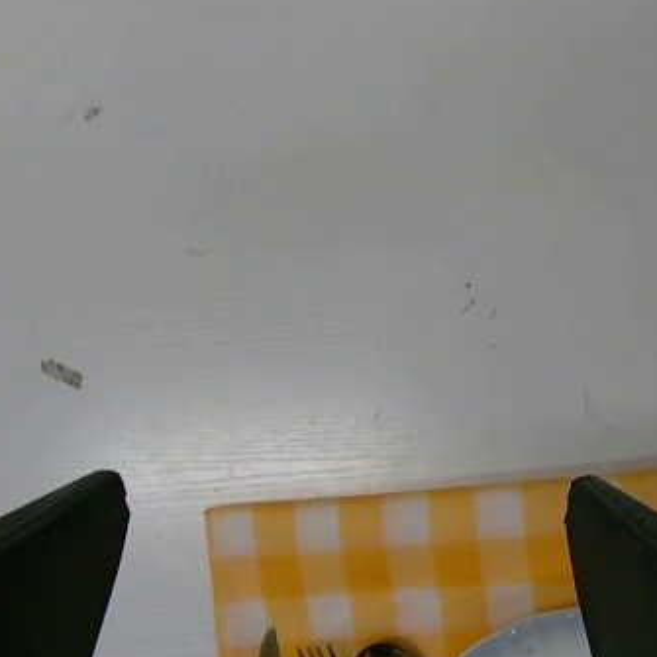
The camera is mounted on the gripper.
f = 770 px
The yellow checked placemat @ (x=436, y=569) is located 28 centimeters from the end effector's fingertips.
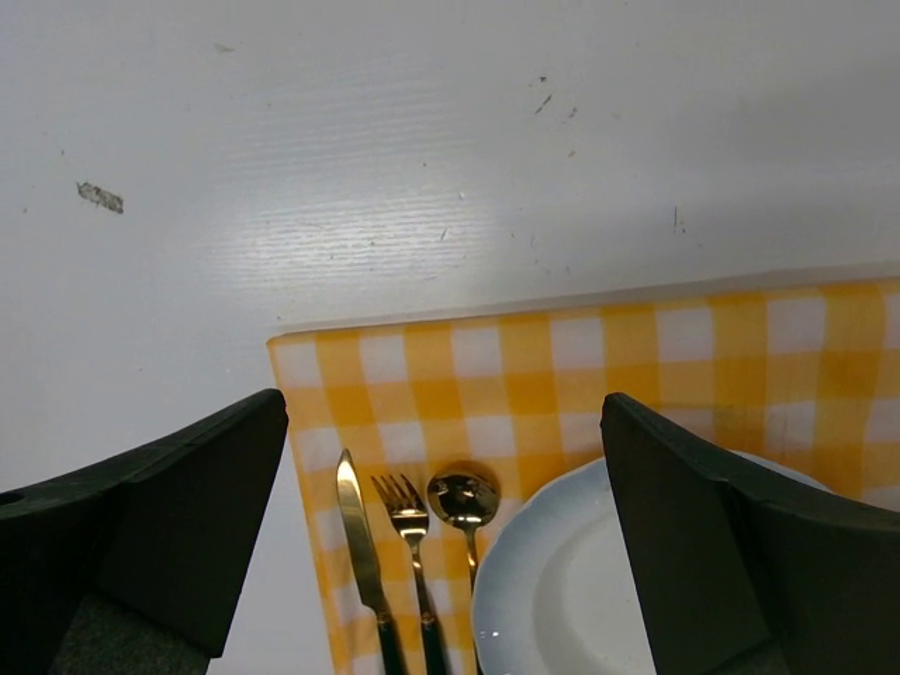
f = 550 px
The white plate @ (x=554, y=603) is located 21 centimeters from the end effector's fingertips.
